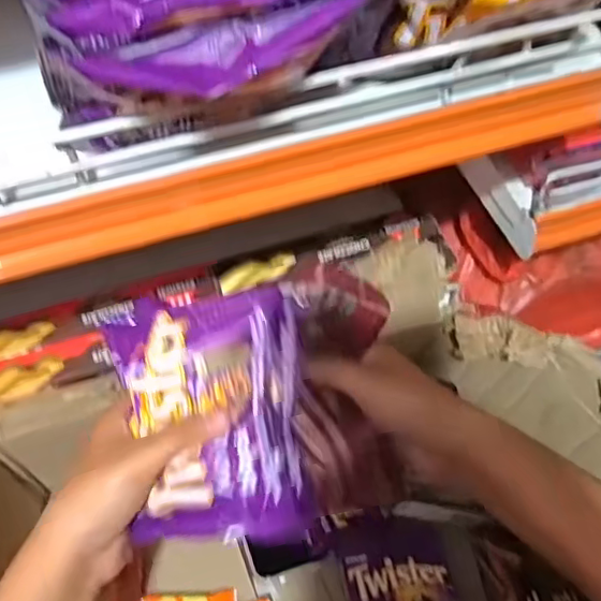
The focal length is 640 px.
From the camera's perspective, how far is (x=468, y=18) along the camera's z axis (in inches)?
11.88

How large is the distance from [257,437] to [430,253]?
11.18 inches

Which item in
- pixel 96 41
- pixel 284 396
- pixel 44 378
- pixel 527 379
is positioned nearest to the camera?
pixel 96 41

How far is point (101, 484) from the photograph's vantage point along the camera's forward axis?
0.324 metres

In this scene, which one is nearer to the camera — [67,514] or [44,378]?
[67,514]

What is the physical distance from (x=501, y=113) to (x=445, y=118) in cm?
5.7

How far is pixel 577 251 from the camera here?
2.153ft

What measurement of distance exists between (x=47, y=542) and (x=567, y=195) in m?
0.452

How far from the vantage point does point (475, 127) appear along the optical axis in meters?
0.575

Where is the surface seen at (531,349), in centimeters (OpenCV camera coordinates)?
(18.9, 4.1, 53.4)

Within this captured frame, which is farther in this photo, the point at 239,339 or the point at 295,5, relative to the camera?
the point at 239,339

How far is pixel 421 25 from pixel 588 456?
0.364 m

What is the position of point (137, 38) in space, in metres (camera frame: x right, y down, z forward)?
(-0.070, -0.112, 0.278)

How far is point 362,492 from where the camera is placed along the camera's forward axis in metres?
0.387

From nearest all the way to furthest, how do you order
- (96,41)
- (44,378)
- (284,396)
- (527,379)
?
(96,41), (284,396), (44,378), (527,379)

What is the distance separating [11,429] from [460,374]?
0.405 metres

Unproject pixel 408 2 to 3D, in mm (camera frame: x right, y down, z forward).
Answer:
(46, -129, 292)

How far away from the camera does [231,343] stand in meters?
0.342

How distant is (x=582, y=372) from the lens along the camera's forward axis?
0.508 metres

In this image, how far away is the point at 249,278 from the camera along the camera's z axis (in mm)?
551

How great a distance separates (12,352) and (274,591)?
305 mm

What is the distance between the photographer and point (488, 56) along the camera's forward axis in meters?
0.357

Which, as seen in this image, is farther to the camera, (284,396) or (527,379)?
(527,379)
